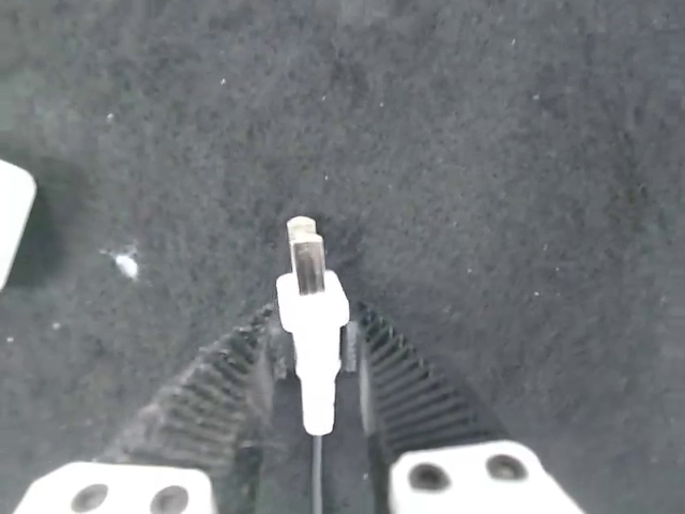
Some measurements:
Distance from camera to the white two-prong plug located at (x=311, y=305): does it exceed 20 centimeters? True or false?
false
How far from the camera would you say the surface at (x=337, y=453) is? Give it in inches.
around 5.1 inches
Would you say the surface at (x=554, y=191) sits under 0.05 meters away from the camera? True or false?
false
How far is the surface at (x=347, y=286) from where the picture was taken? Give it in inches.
around 4.7 inches
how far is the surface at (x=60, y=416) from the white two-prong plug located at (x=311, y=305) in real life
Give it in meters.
around 0.068 meters
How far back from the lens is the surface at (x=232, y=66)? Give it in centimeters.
around 10.7 centimeters
